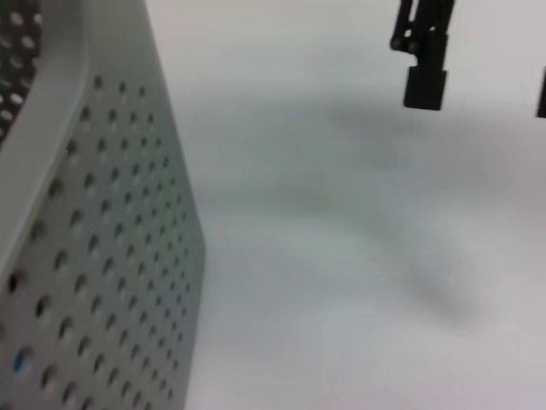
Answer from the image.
is the point at [233, 328] more distant from the lens than the point at [466, 72]
Nope
If you measured from the camera, would the point at [401, 225] or the point at [213, 20] be closer?
The point at [401, 225]
How much distance lies between the point at [278, 278] and the point at [51, 388], point to point?
Around 149 millimeters
Estimate the true distance between the point at [182, 245] and the point at [213, 20].
Around 226 millimeters
What's the z-distance of the point at [182, 245] from the camera?
Around 201 millimeters
What distance separates the point at [233, 328] from the point at [466, 72]?
Around 212 millimeters
Is the point at [278, 278] nearer to the camera than the point at [51, 388], or the other way round?
The point at [51, 388]
